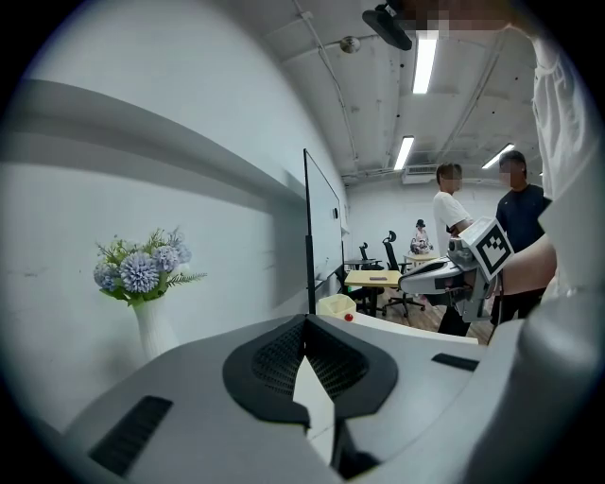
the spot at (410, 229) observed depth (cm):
364
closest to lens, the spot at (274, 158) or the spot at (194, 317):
spot at (194, 317)
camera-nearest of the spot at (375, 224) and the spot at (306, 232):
spot at (306, 232)
